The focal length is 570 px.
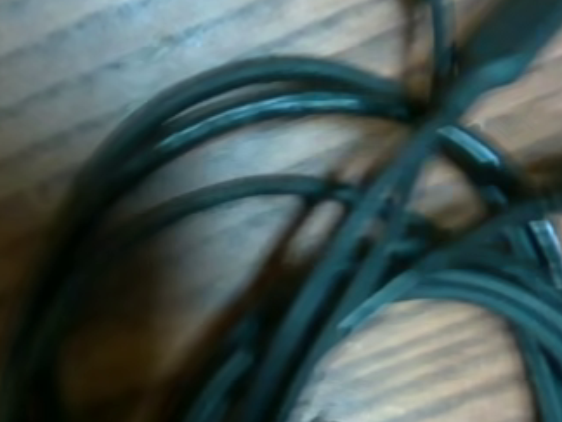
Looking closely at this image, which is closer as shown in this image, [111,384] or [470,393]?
[111,384]

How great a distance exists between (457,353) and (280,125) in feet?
0.192

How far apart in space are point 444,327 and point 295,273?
34 mm

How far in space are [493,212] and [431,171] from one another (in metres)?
0.015

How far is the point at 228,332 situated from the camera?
4.00 inches

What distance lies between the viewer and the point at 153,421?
0.323 feet

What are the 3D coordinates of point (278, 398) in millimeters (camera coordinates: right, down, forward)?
(-1, 33, 99)

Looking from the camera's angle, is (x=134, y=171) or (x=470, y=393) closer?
(x=134, y=171)

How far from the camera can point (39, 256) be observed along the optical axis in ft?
0.299

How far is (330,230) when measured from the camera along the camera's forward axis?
108 millimetres

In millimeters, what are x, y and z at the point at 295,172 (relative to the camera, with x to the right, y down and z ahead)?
(2, -7, 105)

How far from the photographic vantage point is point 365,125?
0.358ft

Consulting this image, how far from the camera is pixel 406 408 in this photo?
4.52 inches

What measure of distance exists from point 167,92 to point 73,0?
0.021m

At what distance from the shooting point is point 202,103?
0.099 m

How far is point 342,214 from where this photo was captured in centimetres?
10.8

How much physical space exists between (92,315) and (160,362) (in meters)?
0.015

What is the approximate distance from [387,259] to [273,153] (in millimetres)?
28

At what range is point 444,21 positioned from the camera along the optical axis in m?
0.111

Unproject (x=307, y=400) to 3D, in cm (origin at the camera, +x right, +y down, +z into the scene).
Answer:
(0.5, 3.6, 10.8)
